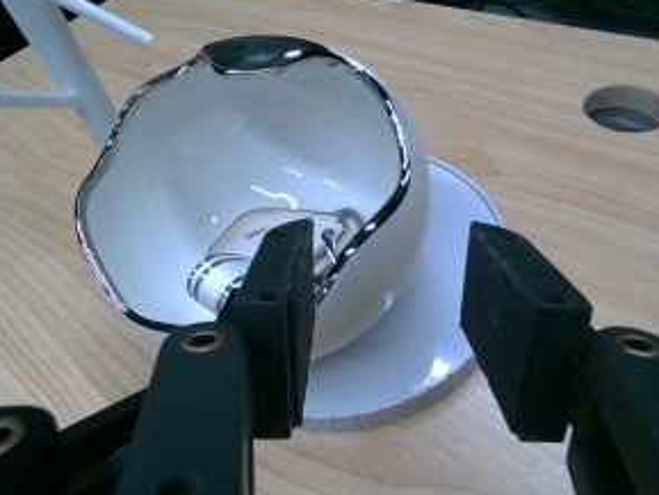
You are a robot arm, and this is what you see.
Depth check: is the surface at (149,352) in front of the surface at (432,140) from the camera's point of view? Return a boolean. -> True
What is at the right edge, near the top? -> a round hole in the table
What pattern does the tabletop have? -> light wood grain
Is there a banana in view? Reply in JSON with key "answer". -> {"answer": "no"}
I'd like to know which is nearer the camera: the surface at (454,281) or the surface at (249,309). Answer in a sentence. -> It looks like the surface at (249,309) is nearer.
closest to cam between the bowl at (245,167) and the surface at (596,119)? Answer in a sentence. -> The bowl at (245,167) is closest.
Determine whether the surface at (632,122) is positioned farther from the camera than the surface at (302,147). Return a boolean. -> True
